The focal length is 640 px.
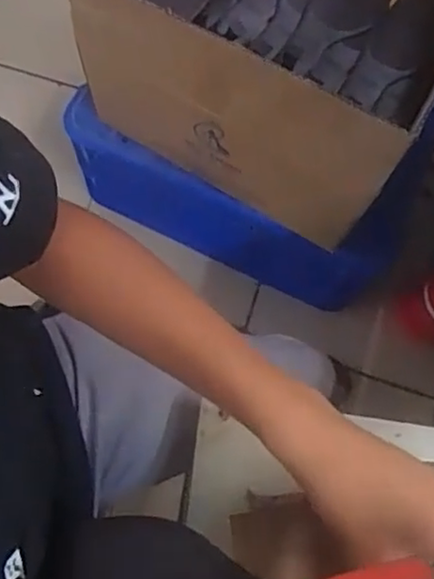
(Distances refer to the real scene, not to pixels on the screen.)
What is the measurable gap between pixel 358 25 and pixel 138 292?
1.815ft

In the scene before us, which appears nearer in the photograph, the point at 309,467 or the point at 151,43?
the point at 309,467

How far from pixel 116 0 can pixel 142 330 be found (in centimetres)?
46.0

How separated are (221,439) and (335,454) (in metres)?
0.212

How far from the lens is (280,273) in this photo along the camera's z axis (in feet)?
3.878

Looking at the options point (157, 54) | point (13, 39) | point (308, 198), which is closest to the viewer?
point (157, 54)

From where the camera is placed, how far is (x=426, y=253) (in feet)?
3.670

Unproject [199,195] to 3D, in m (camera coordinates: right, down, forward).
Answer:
(-0.029, -0.158, 1.058)

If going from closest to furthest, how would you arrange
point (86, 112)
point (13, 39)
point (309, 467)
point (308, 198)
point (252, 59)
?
point (309, 467), point (252, 59), point (308, 198), point (86, 112), point (13, 39)

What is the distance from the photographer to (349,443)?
37.4 centimetres

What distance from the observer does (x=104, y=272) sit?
422 mm

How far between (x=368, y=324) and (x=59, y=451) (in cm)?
79.5

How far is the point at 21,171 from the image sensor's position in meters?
0.384

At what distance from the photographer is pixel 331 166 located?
0.782 meters

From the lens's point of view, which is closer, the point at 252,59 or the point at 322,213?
the point at 252,59

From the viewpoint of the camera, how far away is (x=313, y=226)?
3.150 feet

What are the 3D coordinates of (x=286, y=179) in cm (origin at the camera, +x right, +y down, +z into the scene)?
(9.4, -15.2, 87.7)

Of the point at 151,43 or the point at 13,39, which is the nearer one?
the point at 151,43

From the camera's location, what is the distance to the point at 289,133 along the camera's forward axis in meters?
0.770

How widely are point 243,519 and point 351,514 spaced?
9.6cm

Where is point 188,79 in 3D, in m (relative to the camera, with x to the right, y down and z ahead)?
(-0.035, -0.262, 0.780)

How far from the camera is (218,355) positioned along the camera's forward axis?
39.4 centimetres

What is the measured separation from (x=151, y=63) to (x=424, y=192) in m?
0.559
